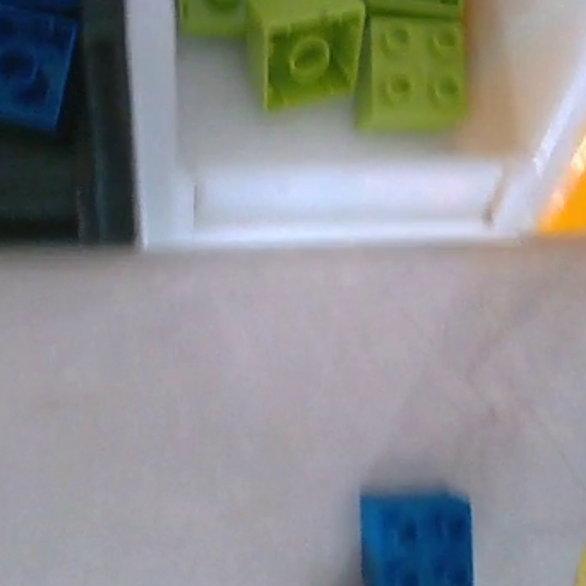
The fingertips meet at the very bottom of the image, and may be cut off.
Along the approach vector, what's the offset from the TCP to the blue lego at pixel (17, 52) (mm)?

151mm more.

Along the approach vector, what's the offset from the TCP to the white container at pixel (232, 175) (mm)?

114mm more.

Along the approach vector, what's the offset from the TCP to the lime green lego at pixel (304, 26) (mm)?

150mm more.

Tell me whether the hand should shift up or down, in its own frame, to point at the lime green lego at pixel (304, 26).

To aim directly at the lime green lego at pixel (304, 26), the end effector must shift, in its own frame, up.

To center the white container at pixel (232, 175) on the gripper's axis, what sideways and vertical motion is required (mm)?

The alignment correction needed for the white container at pixel (232, 175) in the gripper's own frame is 2mm left and 26mm up.

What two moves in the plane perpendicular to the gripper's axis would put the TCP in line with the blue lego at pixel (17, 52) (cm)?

To line the gripper up with the blue lego at pixel (17, 52) in its own frame, it should move 6.8cm left and 5.5cm up.

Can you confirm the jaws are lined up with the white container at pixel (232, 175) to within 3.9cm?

Yes

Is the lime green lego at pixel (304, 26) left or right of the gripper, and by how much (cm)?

1.9cm right to line up with the lime green lego at pixel (304, 26).

